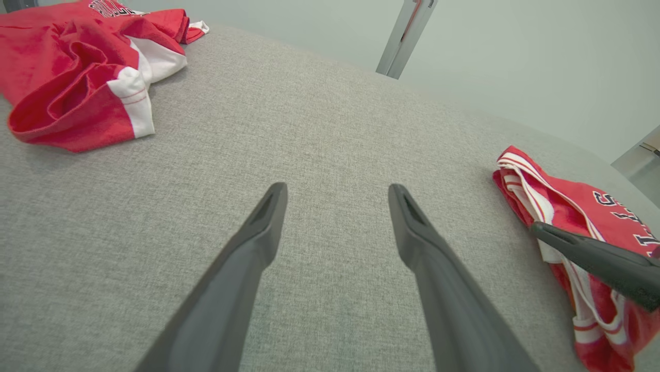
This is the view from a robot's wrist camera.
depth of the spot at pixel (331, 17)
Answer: about 65.6 centimeters
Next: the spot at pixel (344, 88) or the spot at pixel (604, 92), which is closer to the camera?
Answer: the spot at pixel (344, 88)
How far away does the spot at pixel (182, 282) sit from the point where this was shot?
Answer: about 13.6 centimeters
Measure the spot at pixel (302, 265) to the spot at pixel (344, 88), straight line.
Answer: about 24.5 centimeters
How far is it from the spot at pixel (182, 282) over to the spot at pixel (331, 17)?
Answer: about 71.2 centimeters
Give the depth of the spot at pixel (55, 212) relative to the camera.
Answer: about 13.7 centimeters
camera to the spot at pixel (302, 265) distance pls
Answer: about 16.0 centimeters
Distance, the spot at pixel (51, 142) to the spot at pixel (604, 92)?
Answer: about 124.2 centimeters
